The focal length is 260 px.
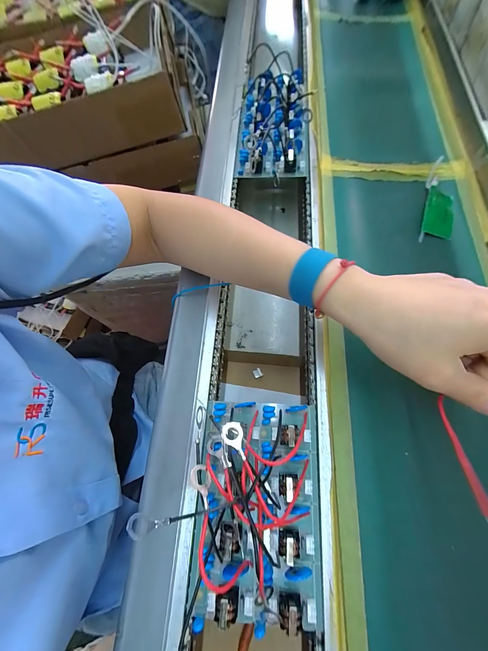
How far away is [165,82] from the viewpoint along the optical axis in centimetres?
35.1

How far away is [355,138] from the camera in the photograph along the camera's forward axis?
1.611ft

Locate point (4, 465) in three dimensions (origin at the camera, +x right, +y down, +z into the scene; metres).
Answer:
(-0.159, 0.094, 0.173)

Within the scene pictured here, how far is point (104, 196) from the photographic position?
0.704 ft

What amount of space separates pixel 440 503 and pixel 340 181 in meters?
0.356

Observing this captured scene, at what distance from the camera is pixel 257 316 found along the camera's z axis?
15.55 inches

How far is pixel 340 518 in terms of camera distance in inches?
7.68

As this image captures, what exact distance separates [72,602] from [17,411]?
0.150 meters

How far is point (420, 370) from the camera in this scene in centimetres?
16.1

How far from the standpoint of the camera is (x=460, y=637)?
171 mm

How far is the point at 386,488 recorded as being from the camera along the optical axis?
0.734 feet

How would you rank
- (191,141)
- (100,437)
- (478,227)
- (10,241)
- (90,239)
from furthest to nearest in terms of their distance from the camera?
(191,141) → (478,227) → (100,437) → (90,239) → (10,241)

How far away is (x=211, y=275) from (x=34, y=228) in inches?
5.48

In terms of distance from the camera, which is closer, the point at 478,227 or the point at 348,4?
the point at 478,227

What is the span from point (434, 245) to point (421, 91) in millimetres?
312

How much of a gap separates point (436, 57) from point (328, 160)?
0.288m

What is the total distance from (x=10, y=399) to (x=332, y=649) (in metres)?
0.282

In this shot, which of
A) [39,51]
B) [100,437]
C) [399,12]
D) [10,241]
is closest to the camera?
[10,241]

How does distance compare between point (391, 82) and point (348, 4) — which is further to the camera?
point (348, 4)

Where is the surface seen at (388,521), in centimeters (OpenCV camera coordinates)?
(12.2, 16.6, 21.2)

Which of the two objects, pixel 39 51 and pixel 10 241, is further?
pixel 39 51

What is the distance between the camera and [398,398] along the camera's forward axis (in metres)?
0.237

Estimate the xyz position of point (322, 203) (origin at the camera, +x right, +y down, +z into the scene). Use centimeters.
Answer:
(9.5, -14.5, 31.9)
